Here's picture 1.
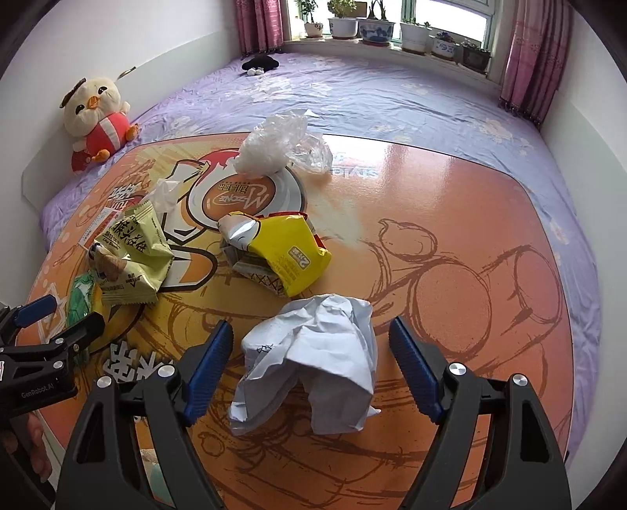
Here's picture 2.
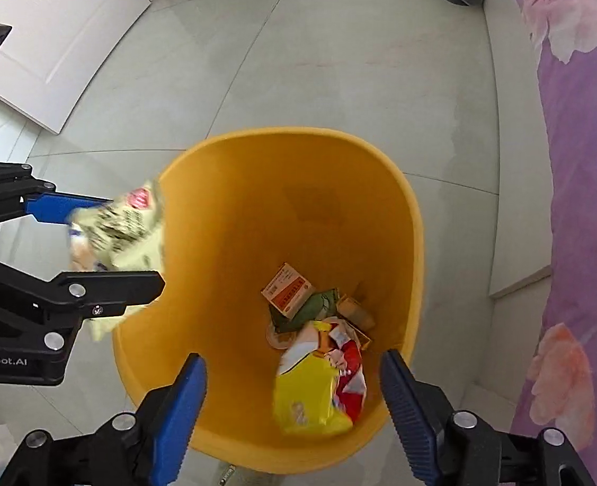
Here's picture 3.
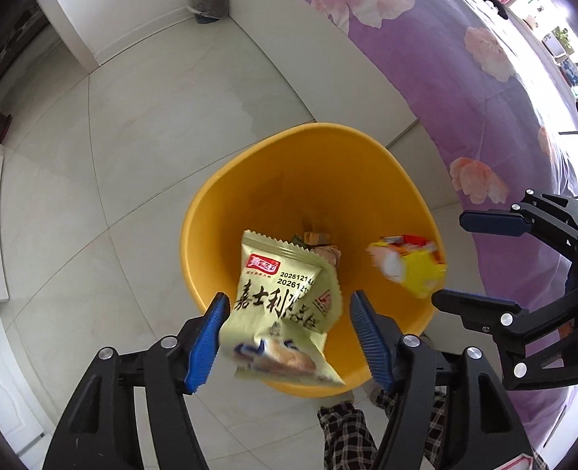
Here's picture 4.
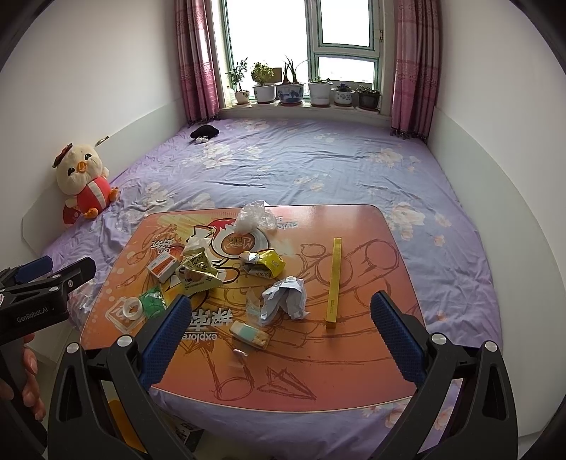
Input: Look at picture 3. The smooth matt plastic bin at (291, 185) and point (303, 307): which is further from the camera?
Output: The smooth matt plastic bin at (291, 185)
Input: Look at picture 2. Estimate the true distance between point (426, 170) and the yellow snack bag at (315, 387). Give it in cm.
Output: About 53.3 cm
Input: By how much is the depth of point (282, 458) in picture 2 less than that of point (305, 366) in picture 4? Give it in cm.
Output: 6.9 cm
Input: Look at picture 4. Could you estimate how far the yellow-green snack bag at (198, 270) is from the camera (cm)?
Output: About 31.2 cm
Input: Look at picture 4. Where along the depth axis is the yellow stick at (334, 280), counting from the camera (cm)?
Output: About 29.8 cm
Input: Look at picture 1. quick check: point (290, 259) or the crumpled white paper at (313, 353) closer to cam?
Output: The crumpled white paper at (313, 353)
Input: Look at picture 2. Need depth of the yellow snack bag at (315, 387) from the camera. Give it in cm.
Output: About 15.0 cm
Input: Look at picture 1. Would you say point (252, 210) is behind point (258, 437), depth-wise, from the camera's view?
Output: Yep
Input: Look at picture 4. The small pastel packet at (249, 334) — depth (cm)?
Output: About 24.3 cm
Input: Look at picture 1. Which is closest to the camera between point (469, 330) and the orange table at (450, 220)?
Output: Point (469, 330)
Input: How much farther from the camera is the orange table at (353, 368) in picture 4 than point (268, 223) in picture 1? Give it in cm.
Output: 9.3 cm
